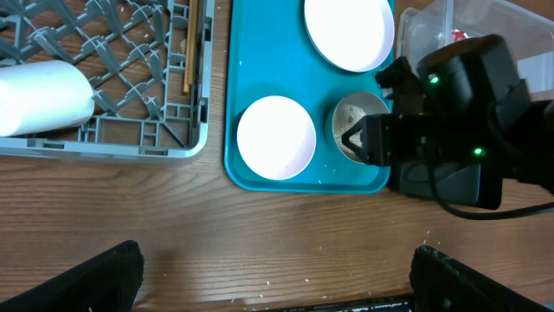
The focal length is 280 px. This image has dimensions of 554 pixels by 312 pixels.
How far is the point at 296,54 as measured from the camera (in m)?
0.472

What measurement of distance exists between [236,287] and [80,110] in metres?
0.315

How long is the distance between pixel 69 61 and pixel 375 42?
18.98 inches

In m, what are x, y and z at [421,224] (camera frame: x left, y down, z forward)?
(-0.283, 0.133, 0.553)

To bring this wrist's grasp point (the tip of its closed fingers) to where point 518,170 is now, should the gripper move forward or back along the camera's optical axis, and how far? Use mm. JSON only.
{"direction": "forward", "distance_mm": 141}

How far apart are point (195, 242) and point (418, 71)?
0.358m

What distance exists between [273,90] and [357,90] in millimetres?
162

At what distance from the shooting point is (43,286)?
63 mm

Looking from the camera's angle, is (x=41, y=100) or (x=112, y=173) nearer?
(x=41, y=100)

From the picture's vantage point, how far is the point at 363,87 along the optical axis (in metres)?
0.516

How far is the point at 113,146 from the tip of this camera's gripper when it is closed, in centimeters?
25.2

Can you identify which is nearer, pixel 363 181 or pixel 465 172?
pixel 363 181

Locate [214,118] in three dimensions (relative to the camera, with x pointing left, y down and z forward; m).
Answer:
(0.096, -0.058, 0.423)

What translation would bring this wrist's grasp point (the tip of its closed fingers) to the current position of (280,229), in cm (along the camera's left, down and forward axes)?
(-0.6, 8.3, 35.7)

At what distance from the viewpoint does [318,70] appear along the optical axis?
48.5cm

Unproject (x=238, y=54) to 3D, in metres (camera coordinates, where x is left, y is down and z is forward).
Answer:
(0.061, -0.159, 0.437)

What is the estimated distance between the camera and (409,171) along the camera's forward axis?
54.2 cm

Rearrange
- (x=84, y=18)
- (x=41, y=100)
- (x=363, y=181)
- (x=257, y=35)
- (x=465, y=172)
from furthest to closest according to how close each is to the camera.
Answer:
(x=465, y=172), (x=363, y=181), (x=257, y=35), (x=84, y=18), (x=41, y=100)

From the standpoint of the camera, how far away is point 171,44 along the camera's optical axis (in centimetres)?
39.9

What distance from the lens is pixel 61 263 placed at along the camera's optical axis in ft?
1.146

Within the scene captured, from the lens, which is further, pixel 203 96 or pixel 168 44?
pixel 168 44

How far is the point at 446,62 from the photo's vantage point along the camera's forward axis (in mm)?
255

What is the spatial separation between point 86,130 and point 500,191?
2.451 feet

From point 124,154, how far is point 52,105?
0.267 feet

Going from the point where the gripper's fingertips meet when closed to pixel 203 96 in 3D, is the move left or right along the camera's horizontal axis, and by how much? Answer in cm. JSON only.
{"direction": "left", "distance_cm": 8.2}

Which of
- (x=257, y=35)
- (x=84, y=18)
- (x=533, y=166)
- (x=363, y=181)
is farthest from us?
(x=363, y=181)

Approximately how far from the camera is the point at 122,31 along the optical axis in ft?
1.216
